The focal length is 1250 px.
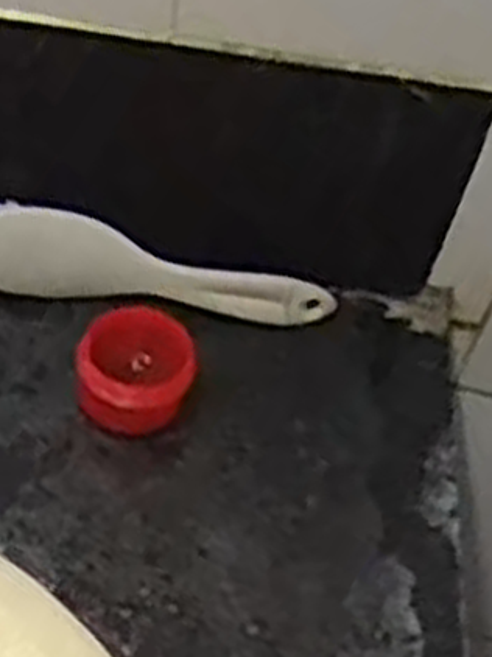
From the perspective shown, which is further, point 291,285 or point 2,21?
point 291,285

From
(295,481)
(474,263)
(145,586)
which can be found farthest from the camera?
(474,263)

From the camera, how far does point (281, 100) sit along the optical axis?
0.613 metres

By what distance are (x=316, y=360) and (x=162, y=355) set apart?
0.092 metres

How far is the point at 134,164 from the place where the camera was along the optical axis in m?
0.663

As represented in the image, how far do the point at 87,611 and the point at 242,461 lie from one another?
11.7 cm

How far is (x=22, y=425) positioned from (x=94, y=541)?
76 mm

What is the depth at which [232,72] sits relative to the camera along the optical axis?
1.984ft

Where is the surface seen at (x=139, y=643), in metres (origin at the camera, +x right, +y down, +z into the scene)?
(-0.047, 0.139, 0.544)

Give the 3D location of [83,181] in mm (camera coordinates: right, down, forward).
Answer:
(-88, -80, 675)

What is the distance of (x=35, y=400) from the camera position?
626 millimetres

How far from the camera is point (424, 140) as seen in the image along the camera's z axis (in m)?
0.623

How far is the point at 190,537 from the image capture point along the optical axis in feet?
1.921

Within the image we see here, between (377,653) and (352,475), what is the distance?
3.88 inches

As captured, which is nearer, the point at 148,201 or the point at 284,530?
the point at 284,530

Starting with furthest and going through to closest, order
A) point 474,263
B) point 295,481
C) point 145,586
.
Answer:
point 474,263, point 295,481, point 145,586

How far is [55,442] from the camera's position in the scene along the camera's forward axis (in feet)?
2.002

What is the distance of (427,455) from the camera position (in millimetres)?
647

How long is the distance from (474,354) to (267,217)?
175mm

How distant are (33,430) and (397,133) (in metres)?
0.230

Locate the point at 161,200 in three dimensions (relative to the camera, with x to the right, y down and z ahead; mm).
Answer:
(-46, -69, 679)

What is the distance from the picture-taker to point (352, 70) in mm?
599

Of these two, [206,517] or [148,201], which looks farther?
[148,201]
